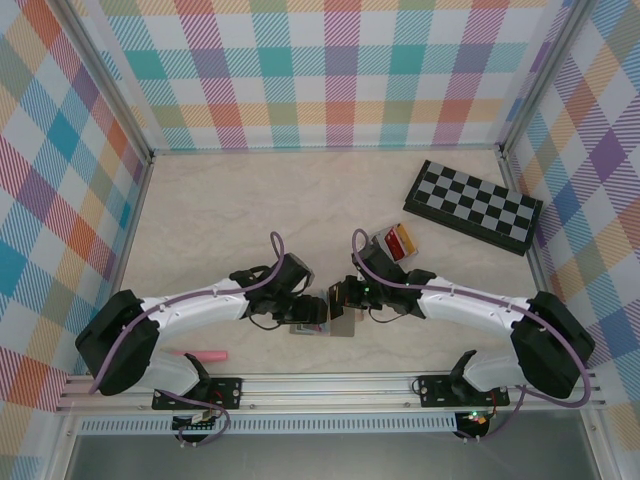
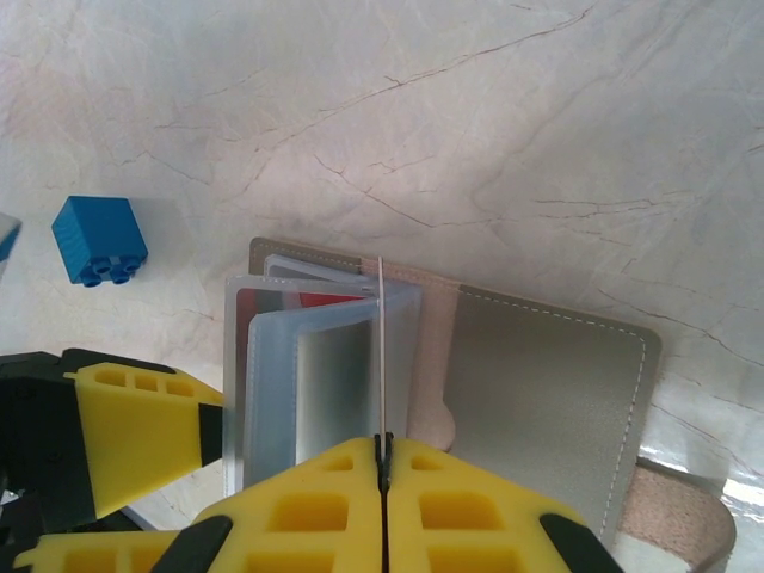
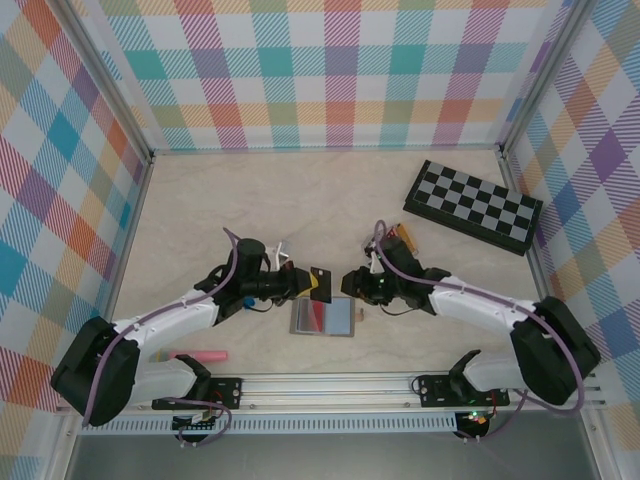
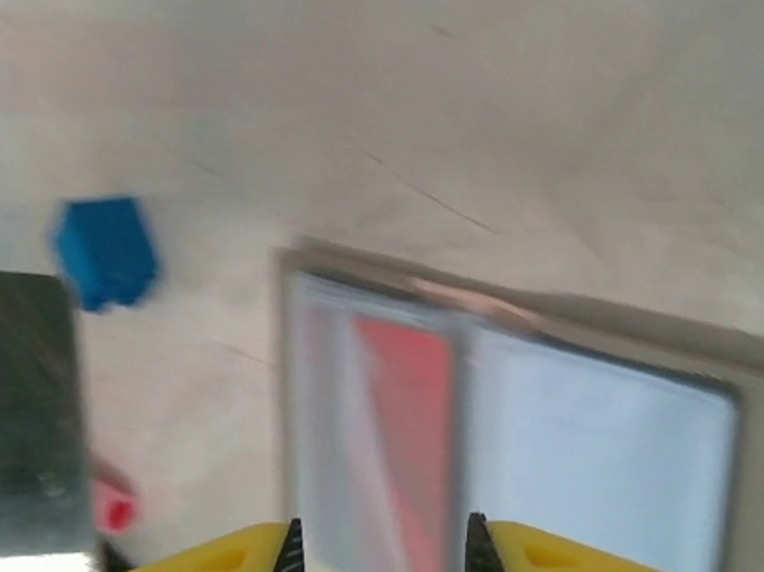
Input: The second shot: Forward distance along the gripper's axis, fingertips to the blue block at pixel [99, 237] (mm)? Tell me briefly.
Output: About 170 mm, forward only.
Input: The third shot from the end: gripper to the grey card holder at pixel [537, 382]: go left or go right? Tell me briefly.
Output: Looks like right.
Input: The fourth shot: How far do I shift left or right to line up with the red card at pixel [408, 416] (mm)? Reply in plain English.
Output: Roughly 8 mm to the right for the red card at pixel [408, 416].
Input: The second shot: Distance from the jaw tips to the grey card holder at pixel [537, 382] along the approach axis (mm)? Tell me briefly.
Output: 48 mm or so.
